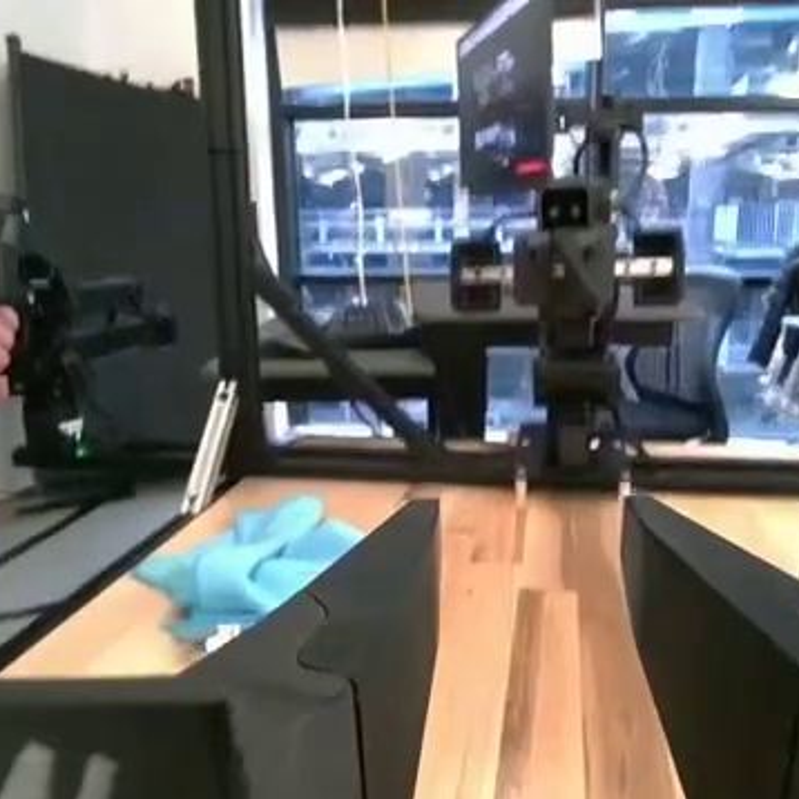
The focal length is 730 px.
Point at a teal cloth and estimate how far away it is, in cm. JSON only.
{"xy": [226, 581], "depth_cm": 48.6}
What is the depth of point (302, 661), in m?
0.061
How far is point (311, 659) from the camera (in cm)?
6.1
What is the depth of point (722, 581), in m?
0.077
